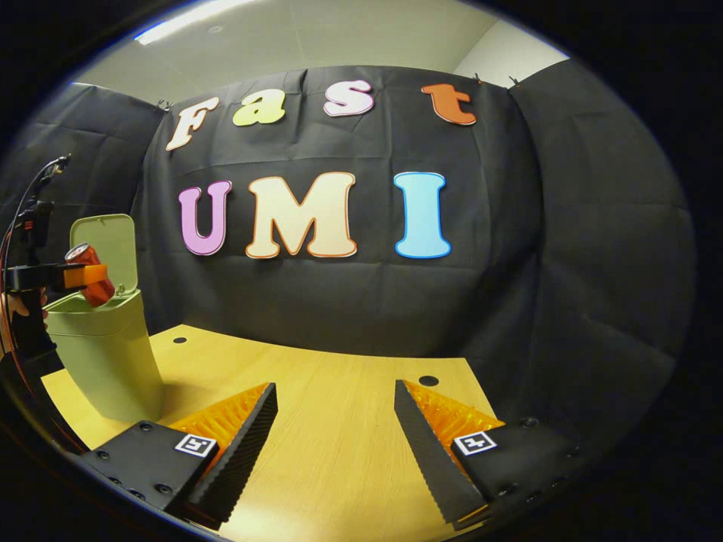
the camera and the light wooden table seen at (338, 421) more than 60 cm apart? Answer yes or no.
No.
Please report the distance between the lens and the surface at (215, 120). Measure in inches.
29.8 in.
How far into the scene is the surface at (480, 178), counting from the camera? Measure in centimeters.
66.4 cm.
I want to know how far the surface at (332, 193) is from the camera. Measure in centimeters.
72.0 cm.
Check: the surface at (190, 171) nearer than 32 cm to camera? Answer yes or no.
No.
